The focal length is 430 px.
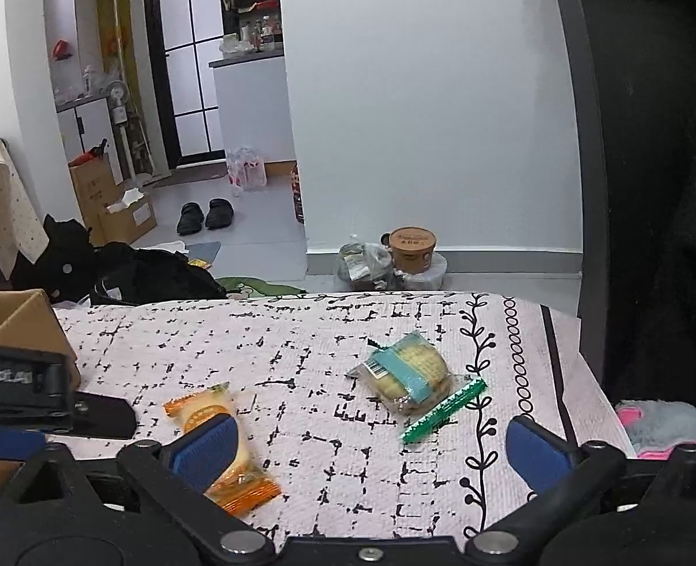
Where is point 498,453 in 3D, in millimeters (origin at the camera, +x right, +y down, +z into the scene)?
(82, 93, 213)

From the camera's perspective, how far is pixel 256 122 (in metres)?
2.405

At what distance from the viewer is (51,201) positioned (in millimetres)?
1502

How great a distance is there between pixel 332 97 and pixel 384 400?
3.618 ft

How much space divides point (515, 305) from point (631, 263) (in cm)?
14.1

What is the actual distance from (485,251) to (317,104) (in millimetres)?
689

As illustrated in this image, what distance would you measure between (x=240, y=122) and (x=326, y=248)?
142.2 cm

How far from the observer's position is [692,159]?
0.192 meters

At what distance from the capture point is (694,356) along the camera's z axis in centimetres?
18.0

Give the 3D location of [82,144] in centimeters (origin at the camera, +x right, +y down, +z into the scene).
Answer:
(-171.4, -91.6, 230.2)

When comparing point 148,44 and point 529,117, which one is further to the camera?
point 148,44

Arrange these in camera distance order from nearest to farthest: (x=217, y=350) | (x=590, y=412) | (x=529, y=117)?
(x=590, y=412), (x=217, y=350), (x=529, y=117)

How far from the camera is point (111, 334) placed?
15.49 inches

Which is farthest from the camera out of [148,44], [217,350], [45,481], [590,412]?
[148,44]

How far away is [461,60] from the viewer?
1.060m

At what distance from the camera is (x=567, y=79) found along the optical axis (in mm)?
1020

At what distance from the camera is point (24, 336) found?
27.6 cm

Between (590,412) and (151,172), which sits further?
(151,172)

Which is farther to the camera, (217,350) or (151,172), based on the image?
(151,172)

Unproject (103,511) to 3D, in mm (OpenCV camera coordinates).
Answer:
(-41, 37, 56)

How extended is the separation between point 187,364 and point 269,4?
2.796 metres

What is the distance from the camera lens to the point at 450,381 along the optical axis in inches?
10.35

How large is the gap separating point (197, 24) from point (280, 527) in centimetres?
327.3
